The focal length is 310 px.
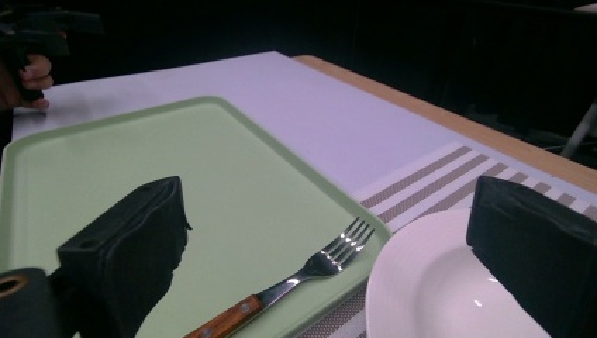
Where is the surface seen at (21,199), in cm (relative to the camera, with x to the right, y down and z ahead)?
(-26.6, 2.9, 29.2)

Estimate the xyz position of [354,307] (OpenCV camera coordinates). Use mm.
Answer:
(39, 97, 214)

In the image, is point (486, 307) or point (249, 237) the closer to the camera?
point (486, 307)

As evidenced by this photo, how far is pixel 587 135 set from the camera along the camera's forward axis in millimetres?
1320

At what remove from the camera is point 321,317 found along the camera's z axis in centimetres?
20.6

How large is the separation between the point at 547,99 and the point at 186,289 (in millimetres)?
1765

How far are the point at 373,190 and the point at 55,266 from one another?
0.925ft

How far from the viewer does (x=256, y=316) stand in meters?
0.20

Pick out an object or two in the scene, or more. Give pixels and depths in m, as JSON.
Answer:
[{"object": "tray", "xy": [141, 162], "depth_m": 0.350}, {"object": "fork", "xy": [303, 278], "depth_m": 0.225}]

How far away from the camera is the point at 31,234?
257 millimetres

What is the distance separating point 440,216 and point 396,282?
0.08 m

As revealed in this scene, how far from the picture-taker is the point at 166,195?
0.08 meters

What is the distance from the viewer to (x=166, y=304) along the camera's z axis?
210 millimetres

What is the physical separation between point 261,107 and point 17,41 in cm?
29.9

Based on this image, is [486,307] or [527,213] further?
[486,307]

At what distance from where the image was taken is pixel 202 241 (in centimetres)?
25.6

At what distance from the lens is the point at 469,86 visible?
1.62 metres

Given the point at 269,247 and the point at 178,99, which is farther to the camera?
the point at 178,99
